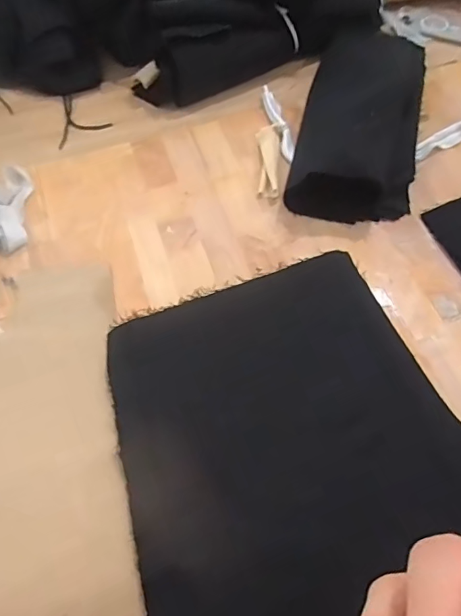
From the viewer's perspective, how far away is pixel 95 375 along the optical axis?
0.55 m

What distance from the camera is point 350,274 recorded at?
603mm

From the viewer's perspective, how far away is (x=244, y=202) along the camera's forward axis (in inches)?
27.21

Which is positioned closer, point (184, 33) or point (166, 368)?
point (166, 368)

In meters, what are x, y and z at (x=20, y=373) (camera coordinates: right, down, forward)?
(-0.253, 0.079, 0.552)

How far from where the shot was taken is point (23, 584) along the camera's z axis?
0.43m

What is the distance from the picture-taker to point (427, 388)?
1.709 feet

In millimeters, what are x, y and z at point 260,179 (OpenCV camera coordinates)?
(46, -199, 710)

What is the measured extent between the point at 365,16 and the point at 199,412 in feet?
2.73

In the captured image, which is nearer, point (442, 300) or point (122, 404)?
point (122, 404)

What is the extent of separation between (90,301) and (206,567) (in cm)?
34.5

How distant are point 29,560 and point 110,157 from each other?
0.58 metres

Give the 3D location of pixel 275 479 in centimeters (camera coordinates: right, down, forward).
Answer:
(4.7, 17.9, 48.3)

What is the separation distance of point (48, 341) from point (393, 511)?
17.20 inches

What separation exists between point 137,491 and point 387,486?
0.827ft

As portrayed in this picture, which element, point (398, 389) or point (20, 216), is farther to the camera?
point (20, 216)

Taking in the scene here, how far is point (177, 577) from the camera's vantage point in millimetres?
443

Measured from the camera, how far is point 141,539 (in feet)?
1.48

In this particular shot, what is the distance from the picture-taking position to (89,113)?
83.0cm

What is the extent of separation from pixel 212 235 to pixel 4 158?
378mm

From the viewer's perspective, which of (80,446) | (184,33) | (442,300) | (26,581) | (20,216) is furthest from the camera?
(184,33)

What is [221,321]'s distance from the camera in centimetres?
51.6

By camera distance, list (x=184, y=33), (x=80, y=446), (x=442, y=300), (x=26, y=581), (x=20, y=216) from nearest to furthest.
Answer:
(x=26, y=581)
(x=80, y=446)
(x=442, y=300)
(x=20, y=216)
(x=184, y=33)
